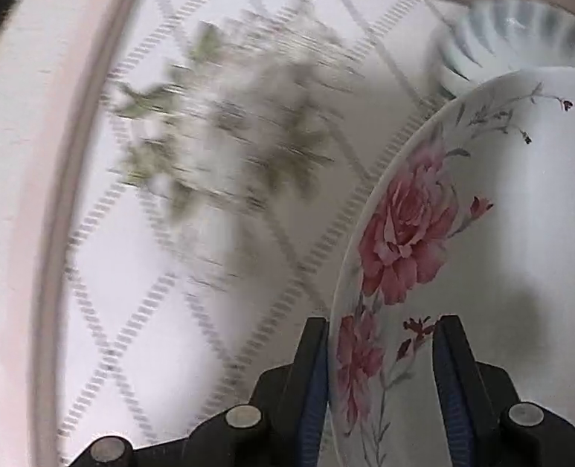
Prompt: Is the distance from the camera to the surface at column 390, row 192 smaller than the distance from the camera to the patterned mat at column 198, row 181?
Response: Yes

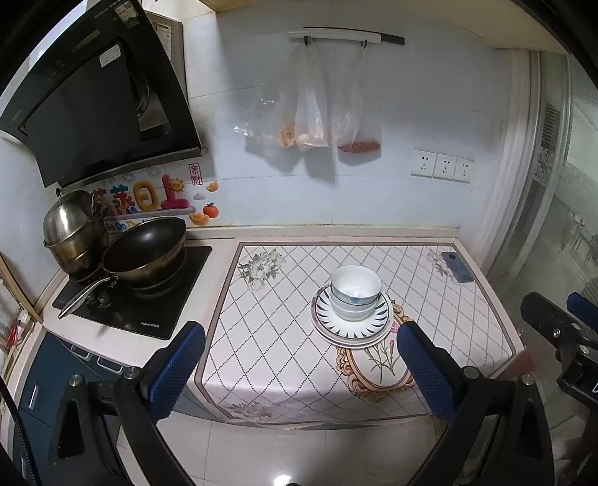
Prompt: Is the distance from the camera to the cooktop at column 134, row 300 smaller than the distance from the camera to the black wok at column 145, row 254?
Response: Yes

